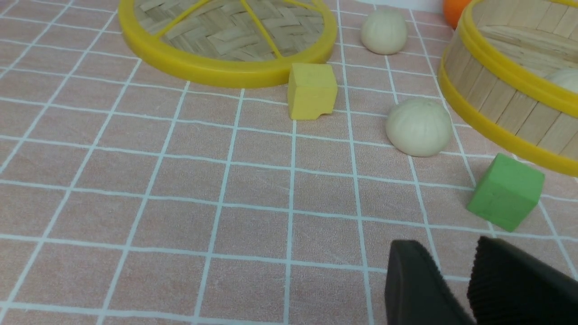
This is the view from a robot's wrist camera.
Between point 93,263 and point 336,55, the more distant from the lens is point 336,55.
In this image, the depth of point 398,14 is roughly 442 millimeters.
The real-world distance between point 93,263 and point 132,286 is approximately 28 millimeters.
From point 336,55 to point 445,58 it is 111 millimeters.
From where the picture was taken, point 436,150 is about 334 millimeters away.
